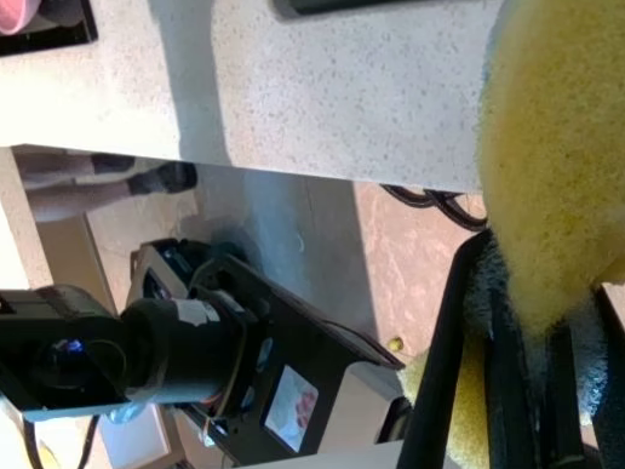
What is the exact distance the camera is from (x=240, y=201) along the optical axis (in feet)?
8.278

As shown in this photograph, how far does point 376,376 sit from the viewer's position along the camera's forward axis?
0.568m

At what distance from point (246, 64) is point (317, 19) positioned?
3.60 inches

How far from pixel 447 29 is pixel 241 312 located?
35.6 centimetres

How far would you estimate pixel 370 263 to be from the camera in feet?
6.715

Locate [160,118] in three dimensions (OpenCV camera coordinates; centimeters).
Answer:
(-12.5, -9.7, 70.0)

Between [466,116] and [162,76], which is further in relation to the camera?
[162,76]

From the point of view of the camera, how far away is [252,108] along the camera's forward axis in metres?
0.575

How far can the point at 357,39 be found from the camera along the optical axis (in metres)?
0.457

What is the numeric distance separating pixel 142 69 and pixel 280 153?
7.76 inches

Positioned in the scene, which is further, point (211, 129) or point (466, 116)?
point (211, 129)

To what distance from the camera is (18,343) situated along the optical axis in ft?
1.889

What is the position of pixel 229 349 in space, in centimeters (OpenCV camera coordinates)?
(-6.7, 9.8, 67.1)

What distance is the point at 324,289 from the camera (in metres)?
2.249

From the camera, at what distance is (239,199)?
251.9cm

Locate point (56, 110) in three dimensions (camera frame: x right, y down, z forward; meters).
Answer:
(-0.268, -0.130, 0.901)

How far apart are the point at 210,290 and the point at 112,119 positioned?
19.4cm

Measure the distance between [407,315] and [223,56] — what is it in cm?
144.4

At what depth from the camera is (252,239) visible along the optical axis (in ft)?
8.286

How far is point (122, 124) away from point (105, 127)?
41 millimetres
